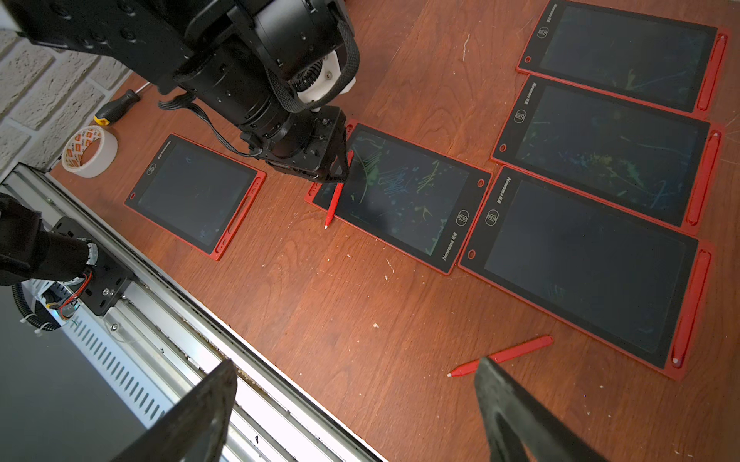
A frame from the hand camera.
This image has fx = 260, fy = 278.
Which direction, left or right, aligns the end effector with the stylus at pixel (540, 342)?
right
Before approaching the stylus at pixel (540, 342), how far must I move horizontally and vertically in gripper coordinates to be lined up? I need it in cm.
right 19.0 centimetres, down 13.7 centimetres
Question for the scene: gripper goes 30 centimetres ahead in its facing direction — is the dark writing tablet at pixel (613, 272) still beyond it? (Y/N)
N
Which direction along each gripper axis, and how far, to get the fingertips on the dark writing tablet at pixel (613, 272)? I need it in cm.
right 27.8 centimetres, down 8.1 centimetres, forward 17.6 centimetres
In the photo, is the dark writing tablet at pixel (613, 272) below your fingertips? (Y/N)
N
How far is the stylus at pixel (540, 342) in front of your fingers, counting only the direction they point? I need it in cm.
approximately 13.5 centimetres
